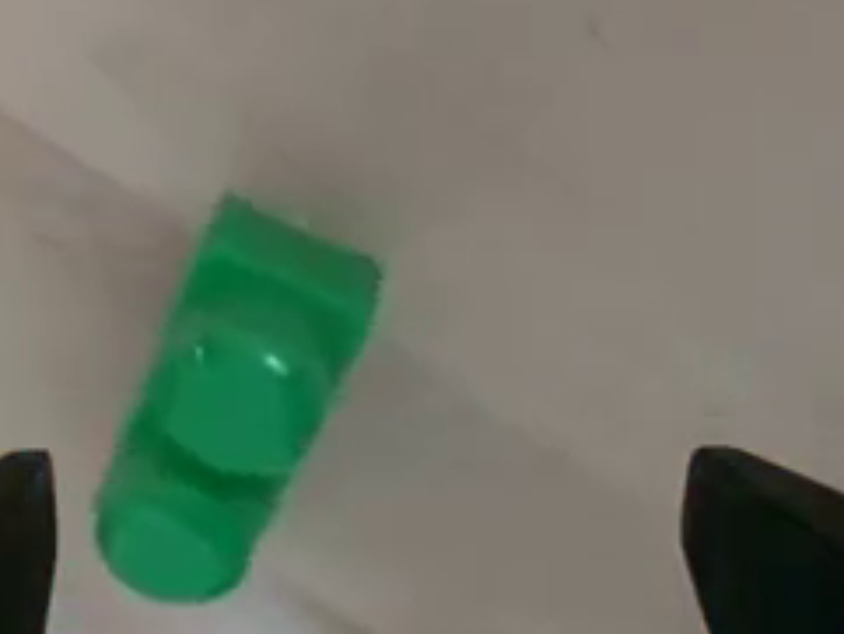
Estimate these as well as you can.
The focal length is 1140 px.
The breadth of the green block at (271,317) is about 2.9 cm.
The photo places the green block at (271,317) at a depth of 17.6 cm.
